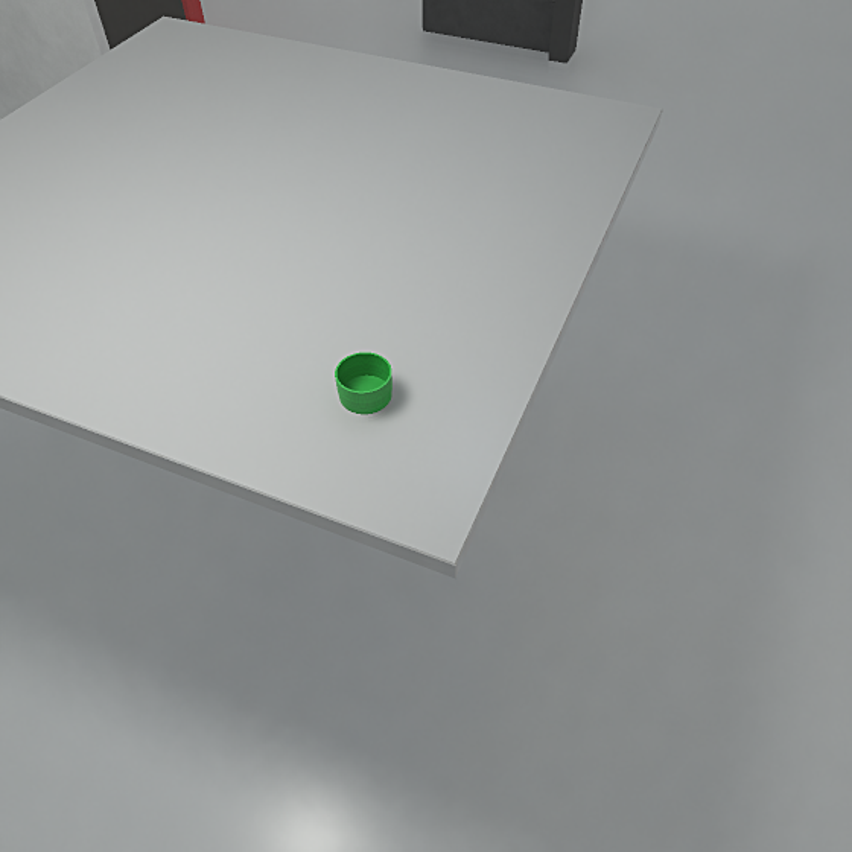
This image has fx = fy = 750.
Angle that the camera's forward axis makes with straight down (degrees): 40 degrees
